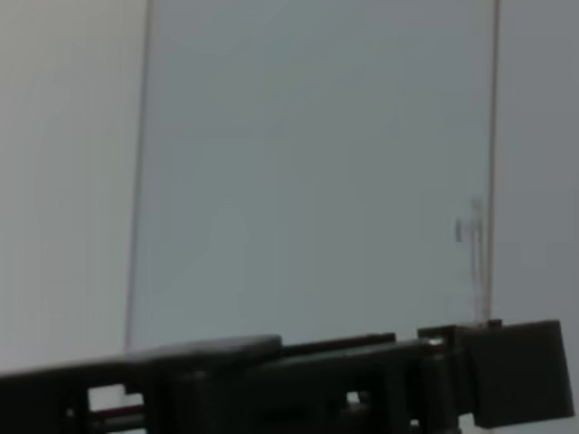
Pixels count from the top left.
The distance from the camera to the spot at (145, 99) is 83.4 cm.
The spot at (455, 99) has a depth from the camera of 58.3 cm.
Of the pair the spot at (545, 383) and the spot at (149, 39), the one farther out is the spot at (149, 39).
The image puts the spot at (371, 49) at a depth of 63.9 cm.
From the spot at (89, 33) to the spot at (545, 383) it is 74.1 cm.
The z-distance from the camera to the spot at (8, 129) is 76.6 cm.
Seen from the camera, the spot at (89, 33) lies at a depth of 81.2 cm.
